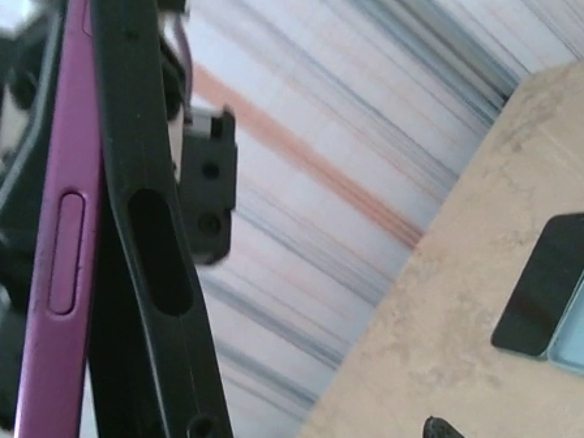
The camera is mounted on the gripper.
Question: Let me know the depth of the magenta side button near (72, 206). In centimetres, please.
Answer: 7.2 centimetres.

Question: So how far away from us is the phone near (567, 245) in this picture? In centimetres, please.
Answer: 46.9 centimetres.

